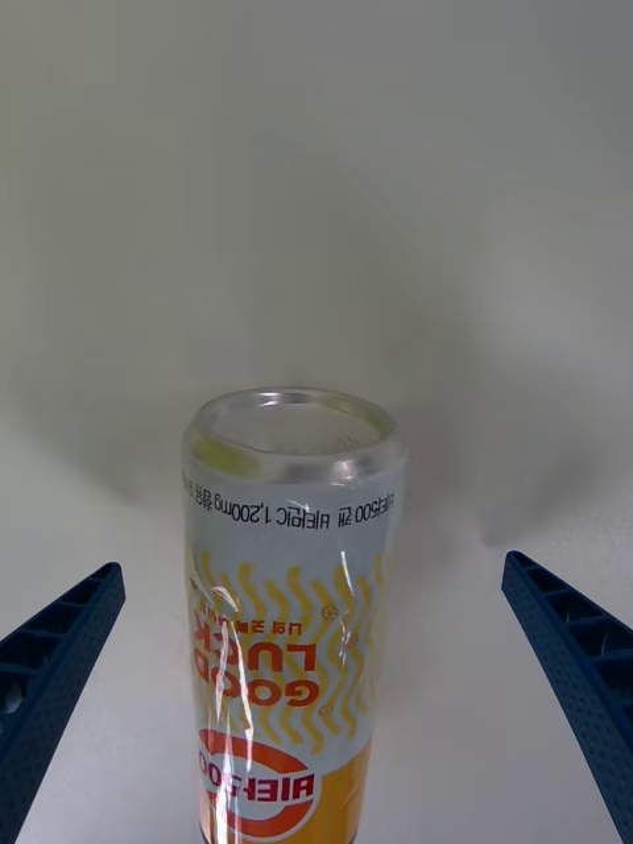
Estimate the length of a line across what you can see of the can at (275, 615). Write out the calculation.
Actual size ~ 4.4 cm
Opposite edges: (190, 615), (380, 615)
Size in pixels = 380 - 190 = 190 px
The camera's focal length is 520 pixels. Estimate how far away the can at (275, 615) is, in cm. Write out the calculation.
Distance = focal length * actual size / size in pixels = 520 * 4.4 / 190 = 12.0 cm
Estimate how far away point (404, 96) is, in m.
0.116
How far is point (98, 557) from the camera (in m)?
0.177
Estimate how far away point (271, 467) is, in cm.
9.9
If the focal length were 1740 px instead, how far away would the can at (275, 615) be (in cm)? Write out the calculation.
Distance = focal length * actual size / size in pixels = 1740 * 4.4 / 190 = 40.3 cm
